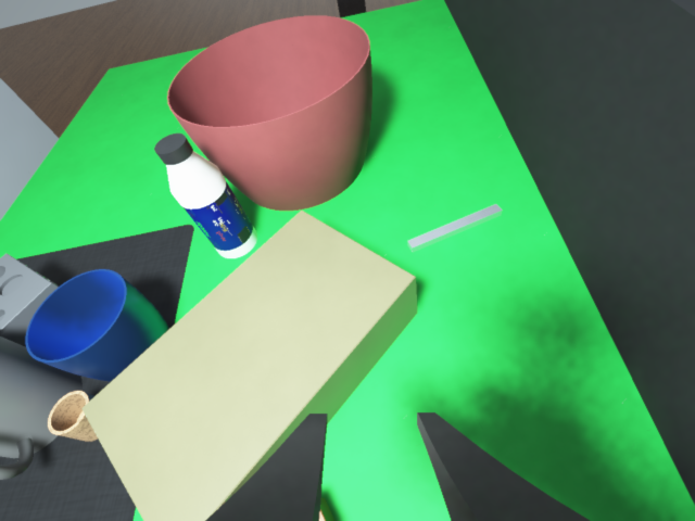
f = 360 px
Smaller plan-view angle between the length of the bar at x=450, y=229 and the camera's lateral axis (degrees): 21°
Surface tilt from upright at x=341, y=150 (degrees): 10°
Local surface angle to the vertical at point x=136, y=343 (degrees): 4°
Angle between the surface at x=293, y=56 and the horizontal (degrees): 83°
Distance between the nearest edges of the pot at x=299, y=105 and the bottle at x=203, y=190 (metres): 0.010 m
